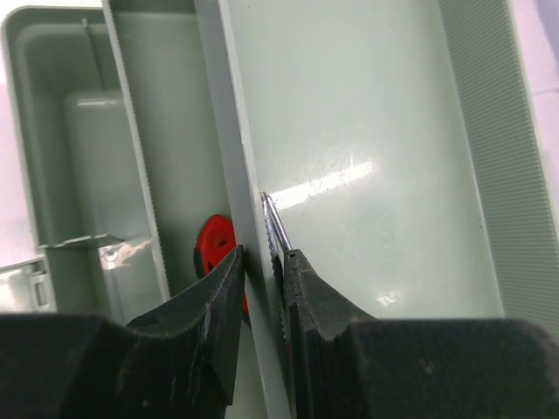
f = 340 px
depth order the spot at (91, 96) vs the spot at (361, 158) - farther: The spot at (91, 96).
the spot at (244, 43) camera distance: 0.175 m.
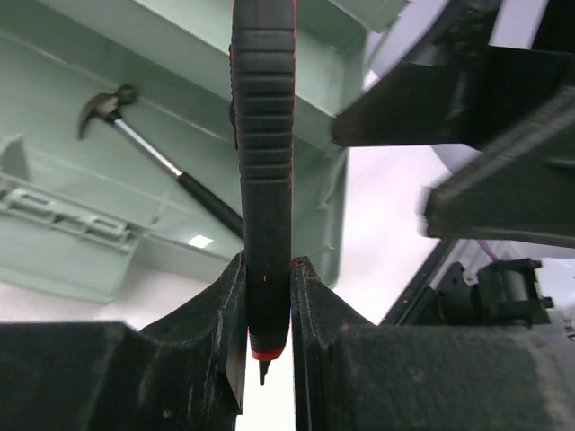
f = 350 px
depth order the spot at (145, 261) vs the spot at (291, 385) - farther: The spot at (291, 385).
the spot at (128, 93) camera distance: 0.381 m.
